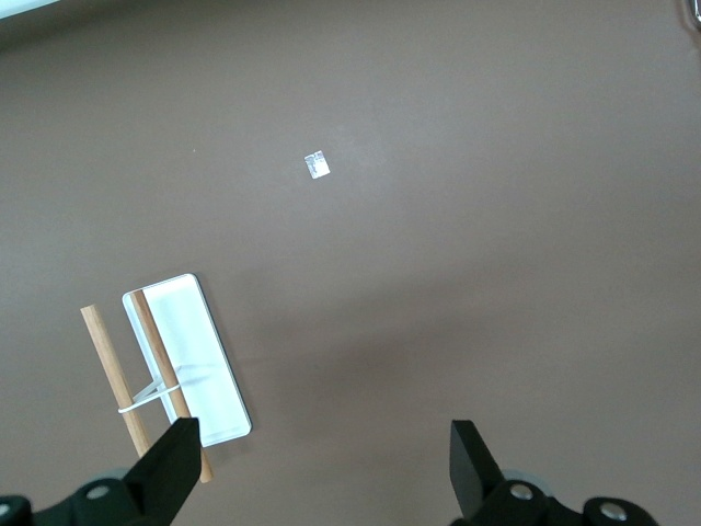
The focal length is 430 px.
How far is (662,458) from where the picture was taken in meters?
0.589

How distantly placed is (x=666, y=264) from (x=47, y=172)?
83.4 cm

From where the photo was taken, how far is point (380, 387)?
587mm

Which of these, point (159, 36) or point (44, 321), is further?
point (44, 321)

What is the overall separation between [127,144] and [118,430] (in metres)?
0.402

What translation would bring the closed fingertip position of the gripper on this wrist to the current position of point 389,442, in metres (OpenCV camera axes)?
(0.060, 0.184, 0.433)

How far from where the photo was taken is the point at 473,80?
53.5 centimetres

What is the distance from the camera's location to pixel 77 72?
54.7 centimetres

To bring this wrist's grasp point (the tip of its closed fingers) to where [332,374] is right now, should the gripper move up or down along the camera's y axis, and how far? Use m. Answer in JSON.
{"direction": "down", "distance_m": 0.085}

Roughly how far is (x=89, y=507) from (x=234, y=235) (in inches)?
19.29

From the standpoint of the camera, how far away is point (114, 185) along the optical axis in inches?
22.20

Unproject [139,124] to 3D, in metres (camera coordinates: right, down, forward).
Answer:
(-0.281, -0.188, 0.553)

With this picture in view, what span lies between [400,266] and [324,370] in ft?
0.582

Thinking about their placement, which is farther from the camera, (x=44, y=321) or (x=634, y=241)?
(x=44, y=321)

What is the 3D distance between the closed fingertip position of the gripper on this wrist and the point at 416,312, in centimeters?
42.0

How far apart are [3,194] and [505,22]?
0.696 m

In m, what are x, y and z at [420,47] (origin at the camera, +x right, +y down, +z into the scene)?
(0.083, -0.278, 0.532)

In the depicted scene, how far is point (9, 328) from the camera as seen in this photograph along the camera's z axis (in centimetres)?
59.2

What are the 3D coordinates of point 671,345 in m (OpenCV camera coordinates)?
(0.430, 0.105, 0.569)

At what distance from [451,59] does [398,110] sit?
91 mm

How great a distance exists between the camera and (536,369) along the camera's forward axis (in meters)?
0.579

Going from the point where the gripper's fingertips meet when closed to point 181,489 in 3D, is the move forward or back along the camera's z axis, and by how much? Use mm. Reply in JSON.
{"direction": "back", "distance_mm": 30}

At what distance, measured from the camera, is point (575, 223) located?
1.815 ft

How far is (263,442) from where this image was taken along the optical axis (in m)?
0.602
